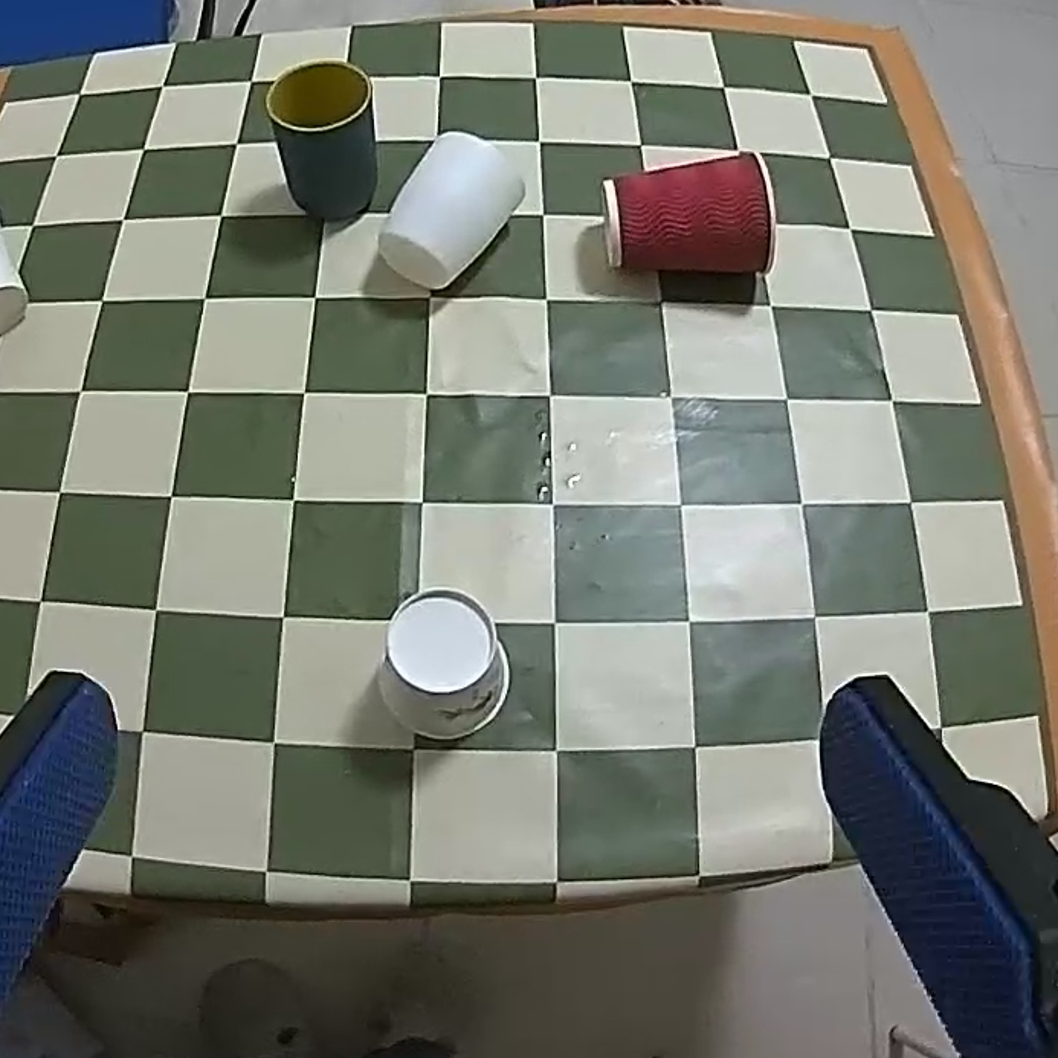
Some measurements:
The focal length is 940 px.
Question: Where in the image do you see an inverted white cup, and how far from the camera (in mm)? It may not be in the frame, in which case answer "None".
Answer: x=446, y=663, 454 mm

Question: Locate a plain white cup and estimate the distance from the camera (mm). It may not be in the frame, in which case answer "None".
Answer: x=451, y=208, 620 mm

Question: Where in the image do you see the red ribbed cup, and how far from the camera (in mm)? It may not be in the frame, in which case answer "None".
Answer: x=690, y=212, 609 mm

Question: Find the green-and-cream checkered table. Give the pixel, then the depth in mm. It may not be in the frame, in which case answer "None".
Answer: x=199, y=487, 598 mm

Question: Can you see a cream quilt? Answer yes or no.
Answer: no

